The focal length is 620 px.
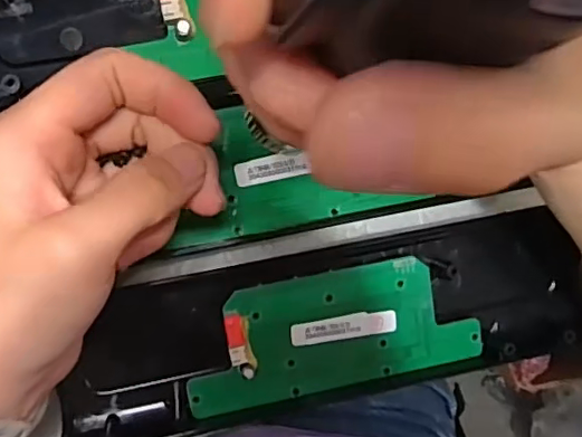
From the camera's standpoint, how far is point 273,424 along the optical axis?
0.459 m

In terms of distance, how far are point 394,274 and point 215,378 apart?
0.094m

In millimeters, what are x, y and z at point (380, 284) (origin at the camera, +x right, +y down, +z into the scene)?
(40, 31, 283)

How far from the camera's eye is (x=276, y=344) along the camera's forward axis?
0.904ft

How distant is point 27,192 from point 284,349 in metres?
0.135

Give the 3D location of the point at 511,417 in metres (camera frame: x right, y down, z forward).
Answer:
(0.414, 0.377, 1.154)

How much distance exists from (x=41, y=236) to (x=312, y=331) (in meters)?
0.137

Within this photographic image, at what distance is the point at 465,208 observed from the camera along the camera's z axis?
30.1 centimetres

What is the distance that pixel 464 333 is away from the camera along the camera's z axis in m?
0.291

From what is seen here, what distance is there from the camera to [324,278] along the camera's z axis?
27.7 centimetres

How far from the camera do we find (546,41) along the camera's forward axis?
9.7cm

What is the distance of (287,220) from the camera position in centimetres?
27.9

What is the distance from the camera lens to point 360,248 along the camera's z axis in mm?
295

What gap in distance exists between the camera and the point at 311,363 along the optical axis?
280mm

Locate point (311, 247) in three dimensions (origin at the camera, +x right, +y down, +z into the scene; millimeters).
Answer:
(9, 14, 291)
